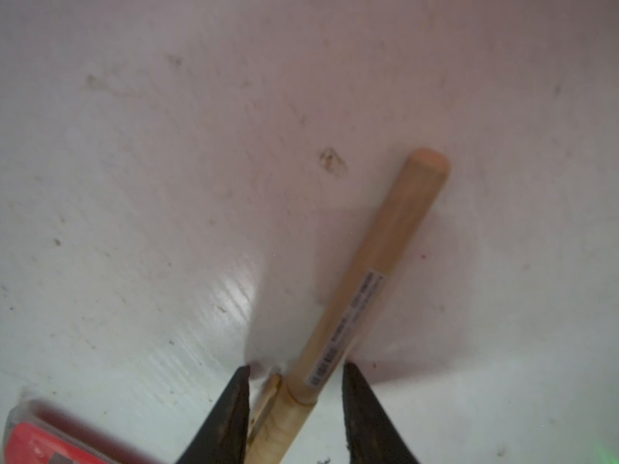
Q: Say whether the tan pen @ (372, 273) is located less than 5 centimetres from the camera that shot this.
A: no
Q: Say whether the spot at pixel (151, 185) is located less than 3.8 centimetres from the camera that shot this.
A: no
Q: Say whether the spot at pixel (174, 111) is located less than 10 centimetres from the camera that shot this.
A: yes
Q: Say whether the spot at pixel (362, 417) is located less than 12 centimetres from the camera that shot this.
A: yes
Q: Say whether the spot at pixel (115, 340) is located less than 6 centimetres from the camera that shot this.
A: no
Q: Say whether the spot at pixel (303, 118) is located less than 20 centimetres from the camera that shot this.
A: yes
